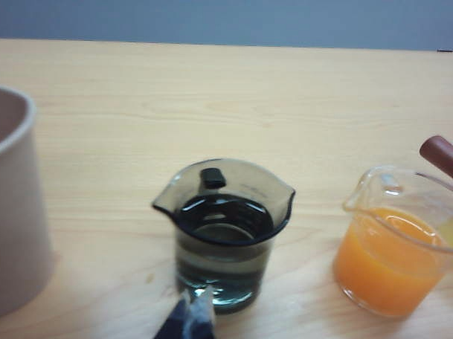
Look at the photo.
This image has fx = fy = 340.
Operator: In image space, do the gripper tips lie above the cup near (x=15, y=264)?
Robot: no
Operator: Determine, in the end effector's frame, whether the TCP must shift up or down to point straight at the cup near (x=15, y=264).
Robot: down
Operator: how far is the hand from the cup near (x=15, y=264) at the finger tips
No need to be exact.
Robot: 0.10 m
